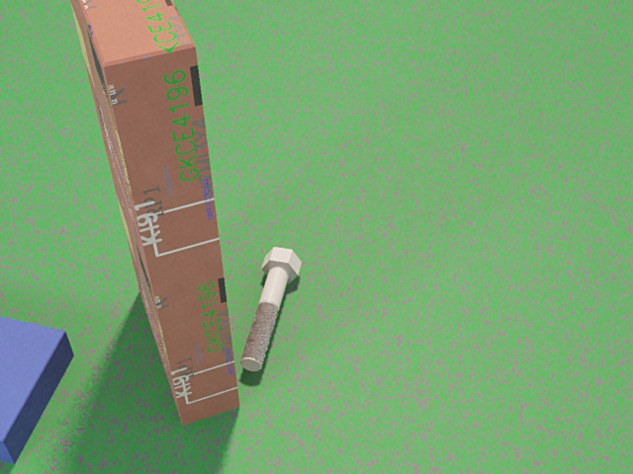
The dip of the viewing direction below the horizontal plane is 48 deg.
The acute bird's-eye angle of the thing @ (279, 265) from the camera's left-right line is 78 deg.
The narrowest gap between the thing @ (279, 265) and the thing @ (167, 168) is 6 mm.
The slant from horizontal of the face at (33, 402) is 90 deg.
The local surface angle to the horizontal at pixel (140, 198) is 90 deg.
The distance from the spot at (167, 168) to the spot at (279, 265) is 154 mm.
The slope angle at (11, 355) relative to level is 0 deg.
